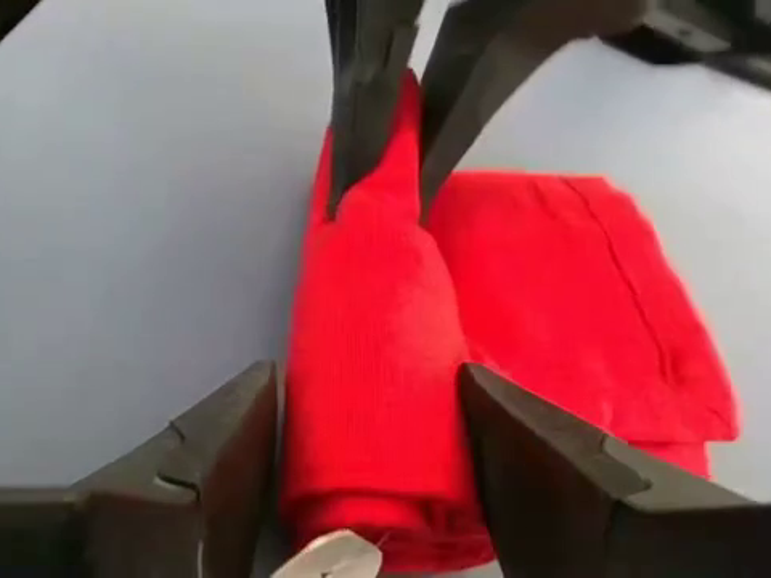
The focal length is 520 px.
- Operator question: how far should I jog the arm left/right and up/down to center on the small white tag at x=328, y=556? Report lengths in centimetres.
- 0.9 cm to the left / 1.2 cm down.
